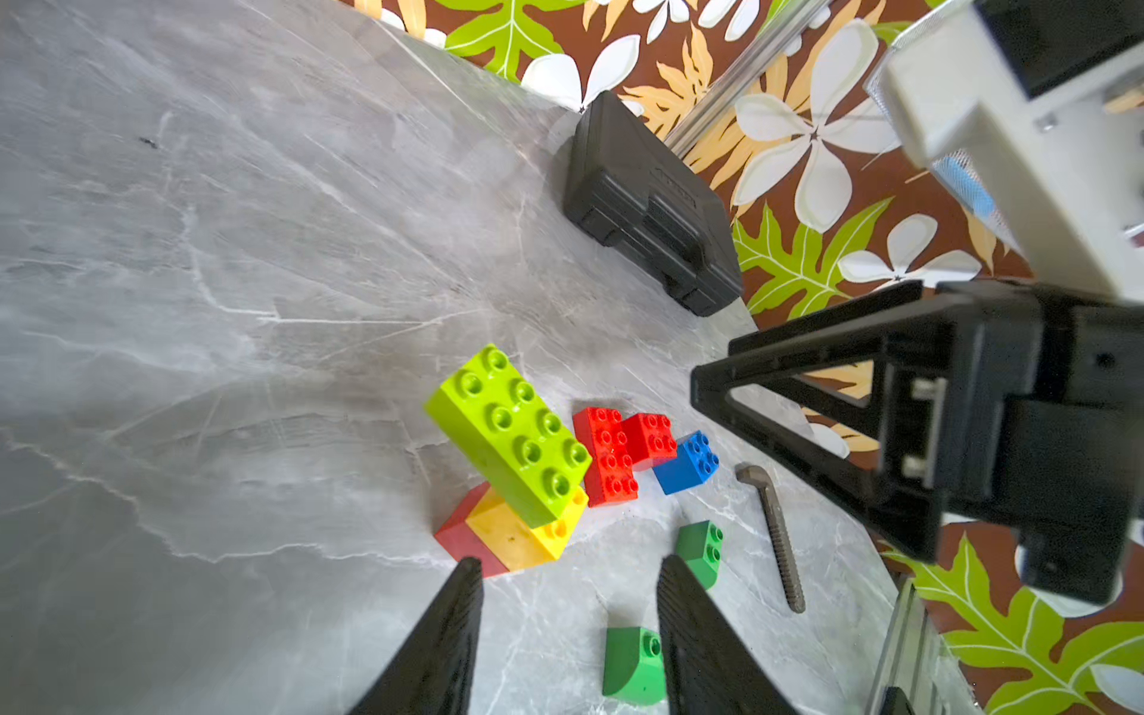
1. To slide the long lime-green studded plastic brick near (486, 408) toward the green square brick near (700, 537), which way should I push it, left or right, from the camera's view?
right
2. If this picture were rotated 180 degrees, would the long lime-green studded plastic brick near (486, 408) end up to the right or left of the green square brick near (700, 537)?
right
